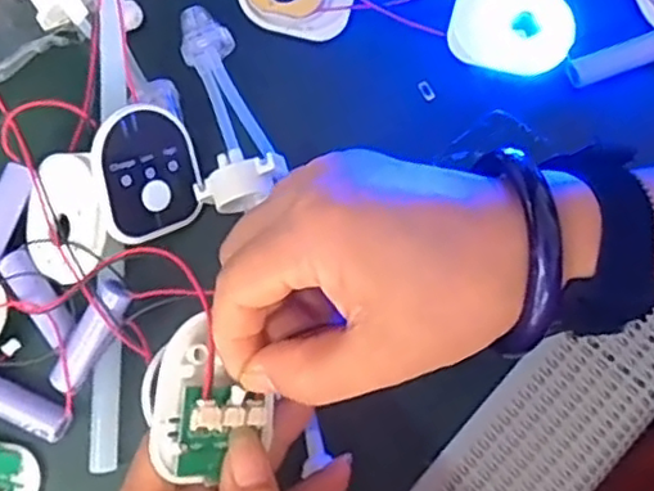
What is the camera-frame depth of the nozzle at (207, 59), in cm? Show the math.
Edge pixels: (203, 7), (235, 213)
Actual size parallel to the image plane ≈ 9.6 cm
Size in pixels = √((235 − 203)² + (213 − 7)²) = 208 px
Focal length ≈ 750 px
Depth = focal length × actual size / size in pixels = 750 × 9.6 / 208 = 34.6 cm
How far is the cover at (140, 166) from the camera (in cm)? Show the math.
Edge pixels: (142, 103), (142, 244)
Actual size parallel to the image plane ≈ 6.2 cm
Size in pixels = 244 − 103 = 141 px
Depth = focal length × actual size / size in pixels = 750 × 6.2 / 141 = 33.0 cm
